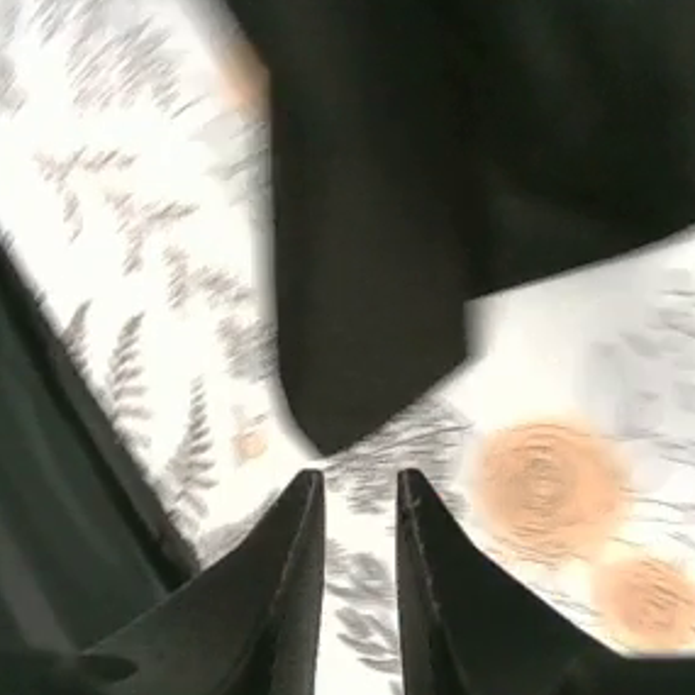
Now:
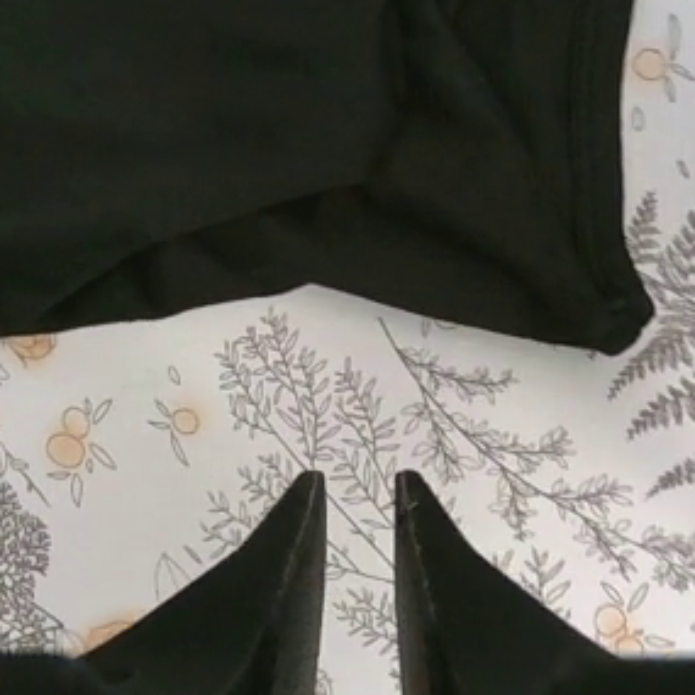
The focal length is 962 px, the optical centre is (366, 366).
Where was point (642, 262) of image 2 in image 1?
out of view
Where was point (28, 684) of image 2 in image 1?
on the gripper
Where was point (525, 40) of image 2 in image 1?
out of view
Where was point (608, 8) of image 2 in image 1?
out of view
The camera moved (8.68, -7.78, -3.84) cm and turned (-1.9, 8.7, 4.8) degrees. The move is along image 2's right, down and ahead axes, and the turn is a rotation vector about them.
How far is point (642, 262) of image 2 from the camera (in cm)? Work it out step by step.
Match in image 1: out of view, so can't triangulate
Estimated depth ≈ 26.4 cm
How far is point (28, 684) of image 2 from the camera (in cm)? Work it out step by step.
Match in image 1: it moves with the camera, so can't triangulate
Estimated depth ≈ 3.4 cm
